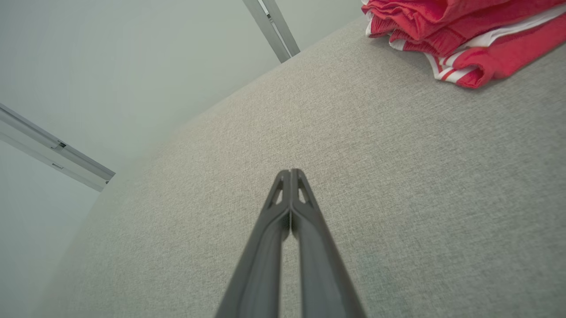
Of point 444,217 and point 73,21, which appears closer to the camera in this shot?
point 444,217

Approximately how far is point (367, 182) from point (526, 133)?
110 millimetres

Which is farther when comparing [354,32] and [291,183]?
[354,32]

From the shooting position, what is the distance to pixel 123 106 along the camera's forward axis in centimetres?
81.2

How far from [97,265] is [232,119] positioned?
0.316 m

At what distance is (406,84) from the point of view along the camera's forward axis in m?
0.215

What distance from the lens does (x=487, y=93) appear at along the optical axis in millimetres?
167

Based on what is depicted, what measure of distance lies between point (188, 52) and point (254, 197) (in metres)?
0.661

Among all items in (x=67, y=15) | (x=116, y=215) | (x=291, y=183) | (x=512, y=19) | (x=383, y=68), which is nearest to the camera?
(x=291, y=183)

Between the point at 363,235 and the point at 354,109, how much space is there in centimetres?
13.0

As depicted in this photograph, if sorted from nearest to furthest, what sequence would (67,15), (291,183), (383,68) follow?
(291,183) < (383,68) < (67,15)

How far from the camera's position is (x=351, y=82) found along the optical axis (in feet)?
0.852

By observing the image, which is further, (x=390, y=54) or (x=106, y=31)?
(x=106, y=31)

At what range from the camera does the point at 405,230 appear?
148 mm

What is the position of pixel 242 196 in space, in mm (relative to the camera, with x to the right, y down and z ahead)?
(-45, 43, 241)

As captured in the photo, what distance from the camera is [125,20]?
61.9 cm

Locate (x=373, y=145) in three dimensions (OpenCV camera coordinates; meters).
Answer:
(0.081, -0.011, 0.193)

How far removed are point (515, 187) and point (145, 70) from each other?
2.978 ft

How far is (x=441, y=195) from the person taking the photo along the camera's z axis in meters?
0.148

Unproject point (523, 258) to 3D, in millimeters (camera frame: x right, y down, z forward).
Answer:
(133, 56, 113)

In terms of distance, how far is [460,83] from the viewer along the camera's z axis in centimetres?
17.8

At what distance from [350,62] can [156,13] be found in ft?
2.075

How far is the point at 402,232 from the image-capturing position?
0.489ft
